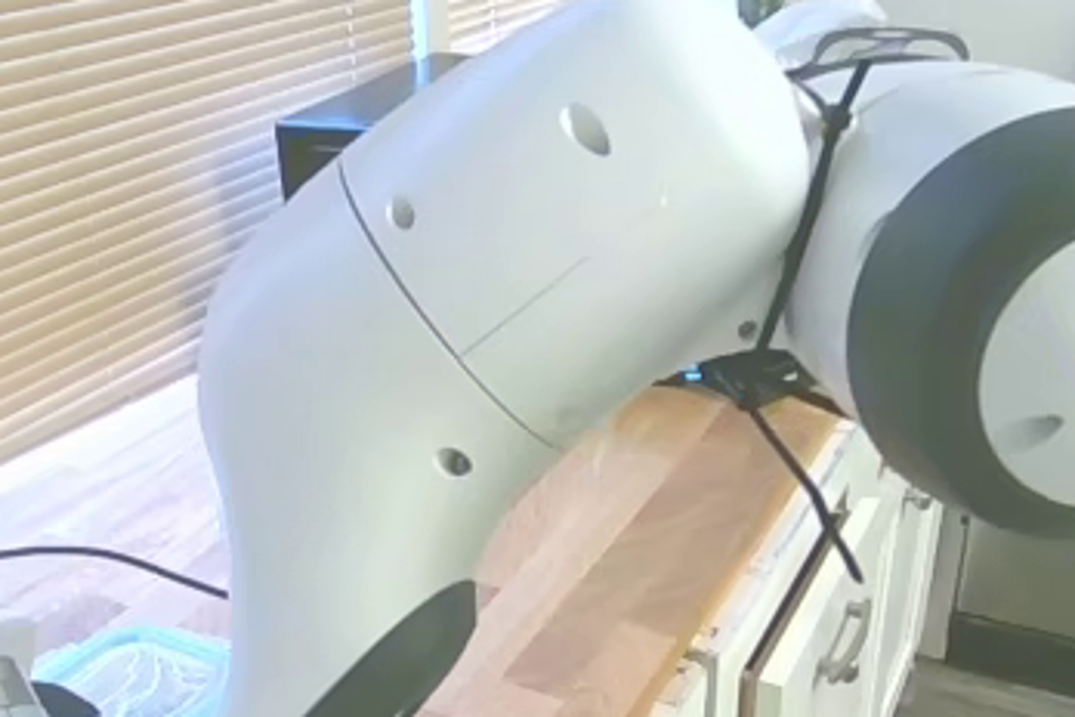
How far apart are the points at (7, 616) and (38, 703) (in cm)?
16.1
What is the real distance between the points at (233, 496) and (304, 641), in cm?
4.4
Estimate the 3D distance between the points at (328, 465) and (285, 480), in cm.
1.3
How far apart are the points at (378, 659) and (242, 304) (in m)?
0.103
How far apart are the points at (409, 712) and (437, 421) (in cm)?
9.3
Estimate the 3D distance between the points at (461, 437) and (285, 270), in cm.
6.4
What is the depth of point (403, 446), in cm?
31.5
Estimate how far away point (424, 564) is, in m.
0.336
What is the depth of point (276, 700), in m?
0.339
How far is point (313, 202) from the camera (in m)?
0.325
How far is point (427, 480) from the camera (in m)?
0.322
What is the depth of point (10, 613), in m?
0.600
